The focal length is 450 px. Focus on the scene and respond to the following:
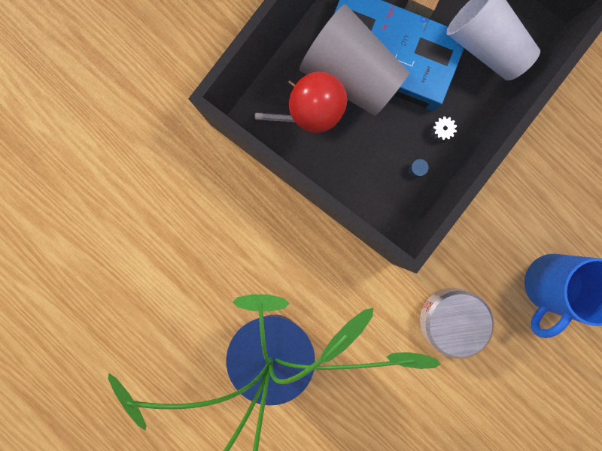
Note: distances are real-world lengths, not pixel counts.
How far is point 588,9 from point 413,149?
0.849 ft

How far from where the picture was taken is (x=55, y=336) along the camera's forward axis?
0.588 meters

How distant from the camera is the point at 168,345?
0.589 meters

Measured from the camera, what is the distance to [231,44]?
1.546 ft

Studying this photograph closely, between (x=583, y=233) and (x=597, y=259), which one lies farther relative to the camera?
(x=583, y=233)

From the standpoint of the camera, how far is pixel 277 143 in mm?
588

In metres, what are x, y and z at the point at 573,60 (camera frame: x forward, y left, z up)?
(0.474, -0.285, 0.173)

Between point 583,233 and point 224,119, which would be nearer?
point 224,119

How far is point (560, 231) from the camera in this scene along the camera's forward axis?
593 mm

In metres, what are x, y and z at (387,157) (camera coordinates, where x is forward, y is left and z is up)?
(0.589, -0.112, 0.089)

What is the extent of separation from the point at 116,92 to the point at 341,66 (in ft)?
0.997

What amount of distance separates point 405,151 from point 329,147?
99mm

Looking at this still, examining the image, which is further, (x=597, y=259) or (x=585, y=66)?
(x=585, y=66)

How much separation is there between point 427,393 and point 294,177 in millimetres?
341

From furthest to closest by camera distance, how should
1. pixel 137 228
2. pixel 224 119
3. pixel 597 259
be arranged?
pixel 137 228 → pixel 597 259 → pixel 224 119

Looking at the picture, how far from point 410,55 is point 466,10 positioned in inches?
3.25

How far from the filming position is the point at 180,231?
59.0 centimetres

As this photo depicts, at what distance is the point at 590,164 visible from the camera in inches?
23.39

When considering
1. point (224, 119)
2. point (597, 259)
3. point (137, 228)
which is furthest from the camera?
point (137, 228)

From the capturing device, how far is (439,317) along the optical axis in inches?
21.91

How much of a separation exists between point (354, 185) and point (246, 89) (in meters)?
0.187

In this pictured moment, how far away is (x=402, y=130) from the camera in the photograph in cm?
58.9

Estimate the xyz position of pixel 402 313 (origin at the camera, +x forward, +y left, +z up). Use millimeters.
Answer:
(591, -132, -116)
